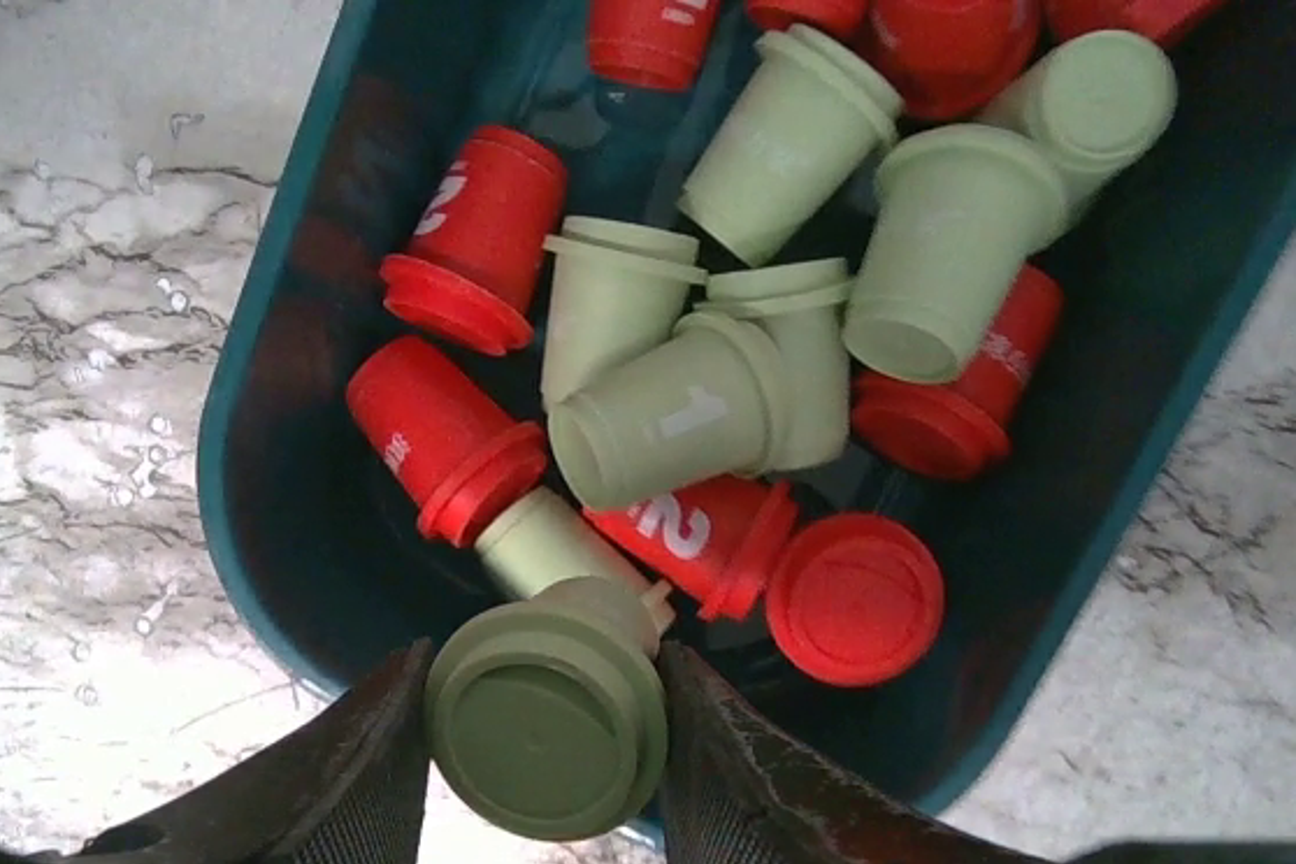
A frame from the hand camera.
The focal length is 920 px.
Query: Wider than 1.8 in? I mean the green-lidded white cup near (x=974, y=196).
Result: no
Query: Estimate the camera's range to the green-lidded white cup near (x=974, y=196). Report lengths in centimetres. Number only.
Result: 17.1
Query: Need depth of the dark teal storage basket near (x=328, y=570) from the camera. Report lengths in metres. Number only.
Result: 0.200
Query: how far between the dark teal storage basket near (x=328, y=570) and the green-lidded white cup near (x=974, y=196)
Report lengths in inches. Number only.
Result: 5.9
